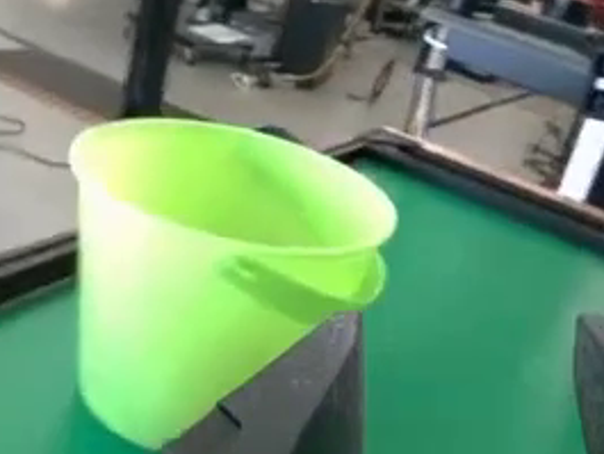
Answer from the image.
<question>Depth of the surface at (543,315) from the viewer? Reply in plain English.</question>
<answer>I'd say 53.7 centimeters.</answer>
<question>Can you tell me whether the surface at (527,411) or the surface at (320,23) is closer to the camera? Reply in plain English.</question>
<answer>I'd say the surface at (527,411).</answer>
<question>How far off is the surface at (55,315) from whoever took this picture? Reply in plain English.</question>
<answer>Roughly 41.3 centimeters from the viewpoint.</answer>
<question>Distance of the surface at (178,176) from the lens? Reply in plain English.</question>
<answer>40.4 centimeters or so.</answer>
